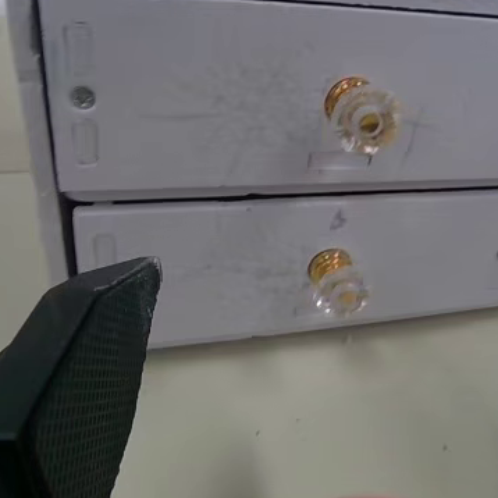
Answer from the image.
Which way should someone move the gold knob so it appears centred left-to-right in the photo, with the camera unchanged?
Left.

With fingers that open to 3 cm, is the gold knob too wide for the gripper to close around it? Answer yes or no.
No.

